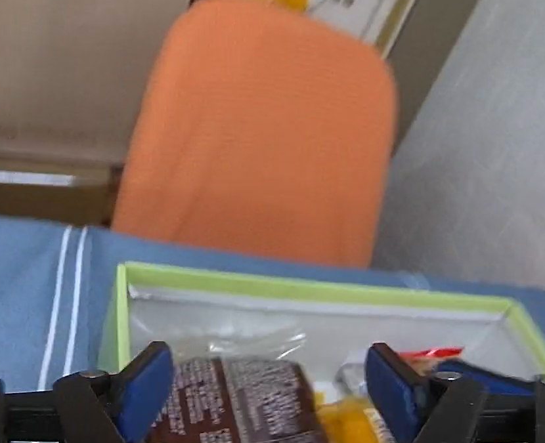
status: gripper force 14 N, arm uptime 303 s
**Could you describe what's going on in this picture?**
A white bin with a light green rim sits on a blue surface with white stripes, holding a brown printed packet and some yellow and red items. Dark gripper fingers reach in from the bottom edge. Behind the bin is a rounded orange shape that looks like a chair back, in front of a grey and beige background.

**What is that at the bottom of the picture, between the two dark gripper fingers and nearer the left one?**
A brown packet with pale printing.

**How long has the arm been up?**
303 s

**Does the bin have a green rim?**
Yes, a light green one.

**which one is more distant the brown printed packet at x=244, y=417 or pixel x=412, y=12**
pixel x=412, y=12

